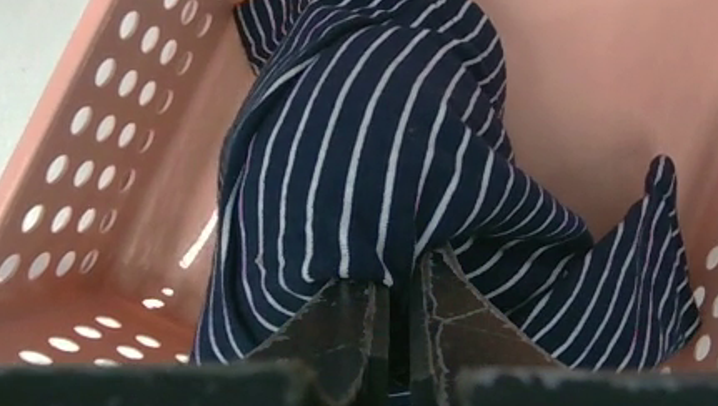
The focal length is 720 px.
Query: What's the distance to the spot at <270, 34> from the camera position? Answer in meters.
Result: 0.252
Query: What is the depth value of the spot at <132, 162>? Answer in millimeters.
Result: 239
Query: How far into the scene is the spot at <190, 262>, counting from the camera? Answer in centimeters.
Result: 26.9
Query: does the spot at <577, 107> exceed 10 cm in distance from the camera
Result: Yes.
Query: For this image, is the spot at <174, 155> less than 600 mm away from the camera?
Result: Yes.
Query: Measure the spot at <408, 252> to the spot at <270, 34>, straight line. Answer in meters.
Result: 0.152
